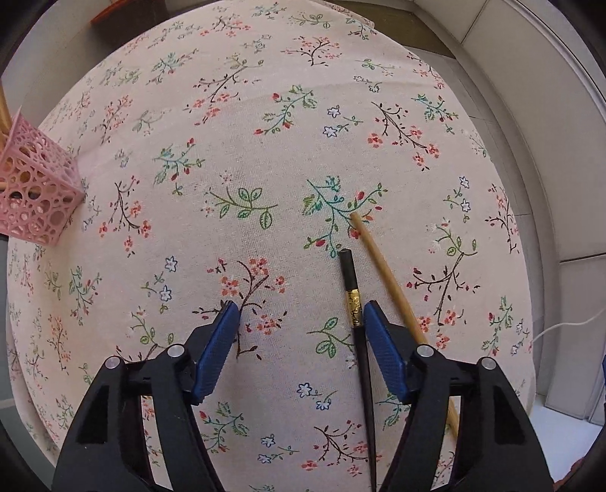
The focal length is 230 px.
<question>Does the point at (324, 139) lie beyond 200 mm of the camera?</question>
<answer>no</answer>
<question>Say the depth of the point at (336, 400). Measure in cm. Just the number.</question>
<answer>11.3</answer>
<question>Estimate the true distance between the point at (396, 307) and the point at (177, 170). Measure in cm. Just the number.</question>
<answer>15.9</answer>
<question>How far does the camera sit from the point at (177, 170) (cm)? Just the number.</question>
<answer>13.2</answer>
